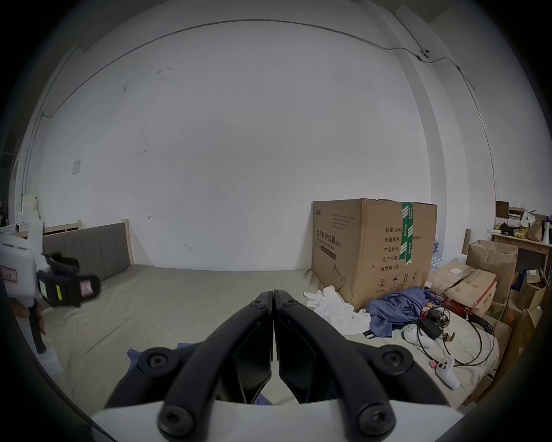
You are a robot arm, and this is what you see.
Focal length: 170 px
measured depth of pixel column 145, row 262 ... 42.5in
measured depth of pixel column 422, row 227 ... 23.2in
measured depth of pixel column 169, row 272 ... 39.2in
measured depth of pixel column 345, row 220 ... 27.1in
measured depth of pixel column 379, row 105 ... 44.0in
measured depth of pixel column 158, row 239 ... 42.5in
